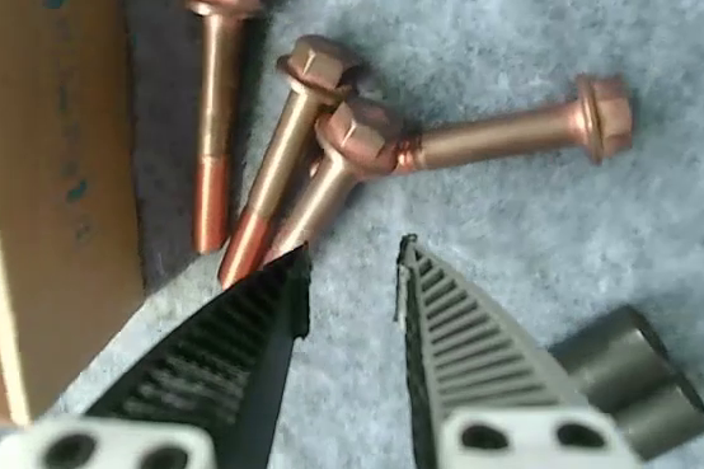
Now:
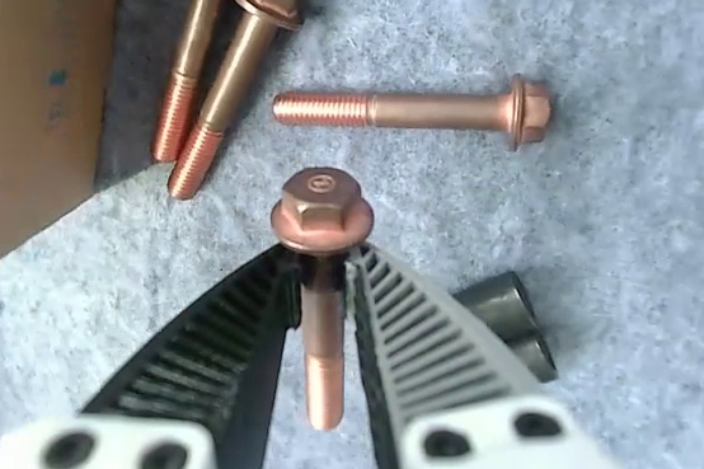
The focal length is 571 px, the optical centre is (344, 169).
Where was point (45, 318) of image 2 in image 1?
hidden
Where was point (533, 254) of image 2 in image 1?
[649, 281]
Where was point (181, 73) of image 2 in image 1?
[206, 154]
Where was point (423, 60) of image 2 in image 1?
[468, 82]
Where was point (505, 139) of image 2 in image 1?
[584, 153]
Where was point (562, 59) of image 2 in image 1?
[633, 45]
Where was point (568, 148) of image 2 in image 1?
[665, 147]
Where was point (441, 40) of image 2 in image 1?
[483, 55]
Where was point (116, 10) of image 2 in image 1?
[129, 101]
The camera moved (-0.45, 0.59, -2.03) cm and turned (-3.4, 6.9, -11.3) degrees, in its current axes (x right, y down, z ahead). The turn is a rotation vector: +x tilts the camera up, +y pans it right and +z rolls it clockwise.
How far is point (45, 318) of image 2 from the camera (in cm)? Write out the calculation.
Match in image 1: hidden, so can't triangulate
Depth ≈ 21.0 cm
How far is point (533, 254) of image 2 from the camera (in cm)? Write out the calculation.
Match in image 1: (649, 281)
Lens distortion: small
With the camera's turn undone = (649, 281) rotated by (3.4, -6.9, 11.3) degrees = (541, 289)
Shift in y = 289 - 254 = 35 px
Pixels from centre = 289 - 169 = 120 px
Depth = (focal length × move down - pixels from centre × move ahead) / shift = (571 × 0.59 - 120 × (-2.03)) / 35 = (336.89 - (-243.6)) / 35 = 580.49 / 35 = 16.6 cm
